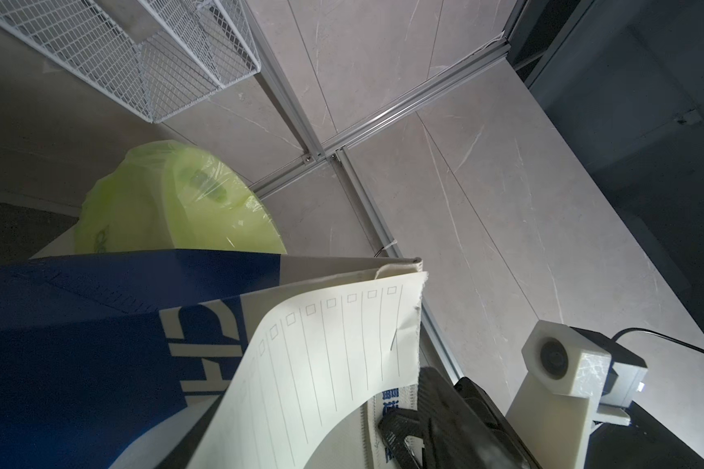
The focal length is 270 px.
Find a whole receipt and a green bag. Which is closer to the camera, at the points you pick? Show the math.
Whole receipt: at (334, 344), depth ≈ 12.5 cm
Green bag: at (173, 199), depth ≈ 22.4 cm
Comparison: 12.5 < 22.4
Answer: whole receipt
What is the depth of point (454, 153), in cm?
68.6
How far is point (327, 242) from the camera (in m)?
0.71
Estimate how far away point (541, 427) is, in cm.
16.9
